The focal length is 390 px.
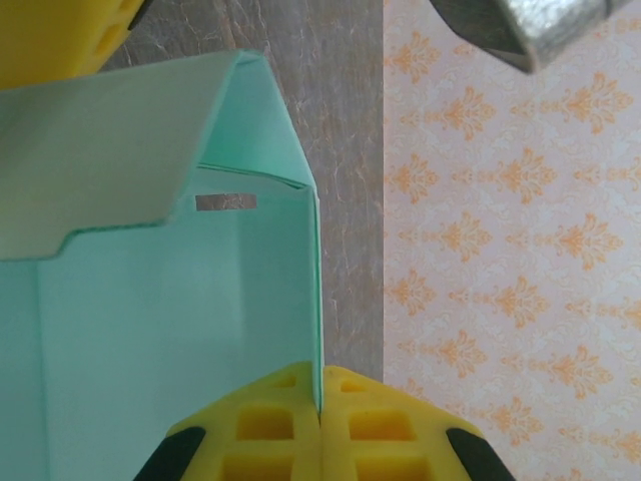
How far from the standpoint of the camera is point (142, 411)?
13.5 centimetres

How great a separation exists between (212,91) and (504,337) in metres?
0.475

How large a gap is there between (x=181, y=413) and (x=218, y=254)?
58 millimetres

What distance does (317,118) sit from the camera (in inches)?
12.64

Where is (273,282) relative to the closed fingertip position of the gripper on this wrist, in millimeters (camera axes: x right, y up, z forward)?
(-16, 21, 27)

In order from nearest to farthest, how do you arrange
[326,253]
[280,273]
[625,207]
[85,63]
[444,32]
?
1. [85,63]
2. [280,273]
3. [326,253]
4. [625,207]
5. [444,32]

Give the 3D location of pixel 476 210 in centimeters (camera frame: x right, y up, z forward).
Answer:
(17.6, 3.1, 45.4)

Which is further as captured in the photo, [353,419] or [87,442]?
[87,442]

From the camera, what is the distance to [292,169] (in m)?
0.092

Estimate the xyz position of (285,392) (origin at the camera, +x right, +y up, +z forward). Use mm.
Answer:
(-8, -30, 77)

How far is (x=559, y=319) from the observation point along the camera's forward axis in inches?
16.90

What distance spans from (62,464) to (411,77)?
472 millimetres

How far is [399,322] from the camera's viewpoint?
0.506 meters

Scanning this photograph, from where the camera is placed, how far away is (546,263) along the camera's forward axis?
16.89 inches

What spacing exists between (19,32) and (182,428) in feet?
0.296

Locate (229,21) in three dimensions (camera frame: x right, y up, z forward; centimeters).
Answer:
(-5.3, 12.2, 21.9)

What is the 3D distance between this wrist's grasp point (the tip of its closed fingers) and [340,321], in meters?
0.289

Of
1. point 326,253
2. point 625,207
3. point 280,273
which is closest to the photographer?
point 280,273

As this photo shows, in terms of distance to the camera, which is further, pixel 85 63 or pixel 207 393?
pixel 207 393

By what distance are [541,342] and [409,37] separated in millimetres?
386

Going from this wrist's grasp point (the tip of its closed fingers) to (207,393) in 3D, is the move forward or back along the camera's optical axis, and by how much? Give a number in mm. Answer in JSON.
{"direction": "forward", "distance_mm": 39}

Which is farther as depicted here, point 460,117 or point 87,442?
point 460,117

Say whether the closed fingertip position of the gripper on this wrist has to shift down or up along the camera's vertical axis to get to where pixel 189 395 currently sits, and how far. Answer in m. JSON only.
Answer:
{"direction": "down", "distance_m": 0.019}

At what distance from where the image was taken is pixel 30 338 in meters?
0.131

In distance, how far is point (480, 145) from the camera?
44.6 centimetres

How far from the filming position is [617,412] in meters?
0.414

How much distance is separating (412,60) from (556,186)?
21.9 cm
